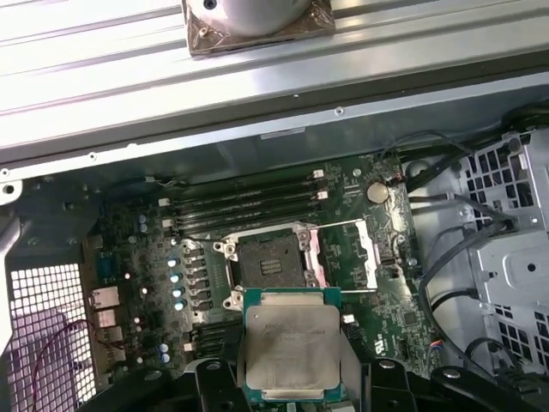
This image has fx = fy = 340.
[request] Checking: how far is the surface at <219, 41> from my camera right now? In cm, please. Reply in plain English.
[reply] The distance between the lens and the surface at <219, 41> is 35.9 cm.
[request] Estimate the distance that separates the surface at <167, 242> and the surface at <259, 117>. In cm, please. Reply in plain English.
[reply] Straight-line distance, the surface at <167, 242> to the surface at <259, 117>: 19.1 cm.
[request] How long would a straight line from the surface at <220, 47> to the surface at <305, 339> be? In cm, please. Reply in plain English.
[reply] The Euclidean distance from the surface at <220, 47> to the surface at <305, 339> measures 31.6 cm.
[request] Ranking the surface at <259, 117> and the surface at <167, 242> by distance from the camera, which comes out farther? Reply in plain English.
[reply] Between the surface at <259, 117> and the surface at <167, 242>, the one lying at greater depth is the surface at <167, 242>.
[request] Find the distance between the surface at <502, 154> and the camera. In cm, please. Reply in plain English.
[reply] In camera coordinates, the surface at <502, 154> has a depth of 27.8 cm.
[request] Which has the larger distance to the camera, the surface at <220, 47> or the surface at <305, 339>? Reply in plain English.
[reply] Of the surface at <220, 47> and the surface at <305, 339>, the more distant from the viewpoint is the surface at <220, 47>.
